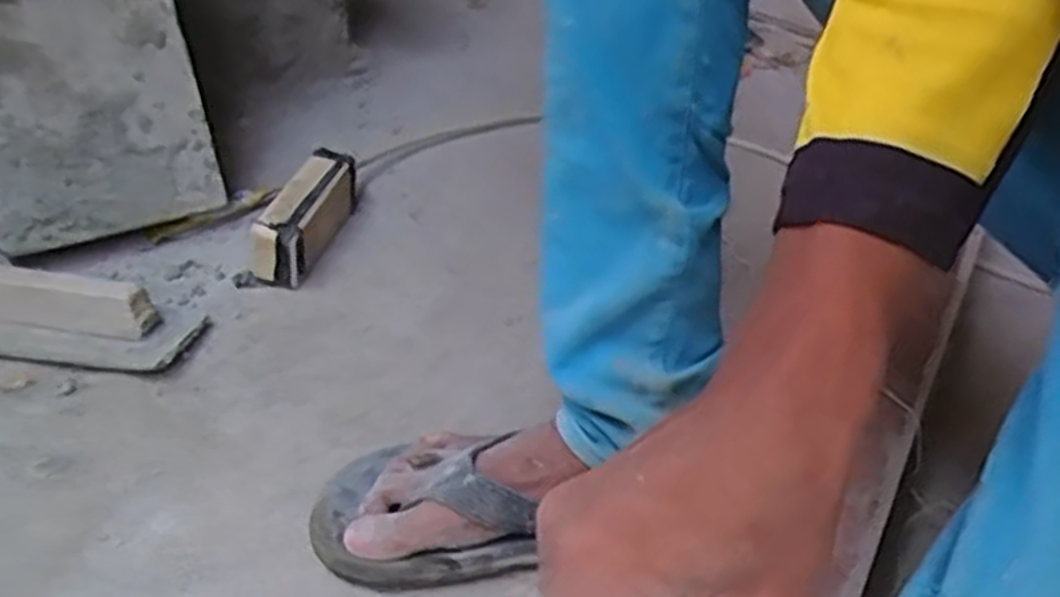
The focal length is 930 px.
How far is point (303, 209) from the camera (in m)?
0.808
